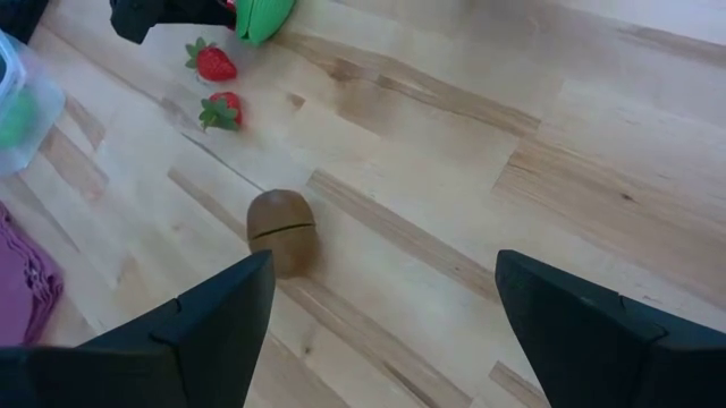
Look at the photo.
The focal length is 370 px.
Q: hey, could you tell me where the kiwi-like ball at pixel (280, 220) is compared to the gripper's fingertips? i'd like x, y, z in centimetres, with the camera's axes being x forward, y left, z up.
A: (14.5, 6.6, 0.6)
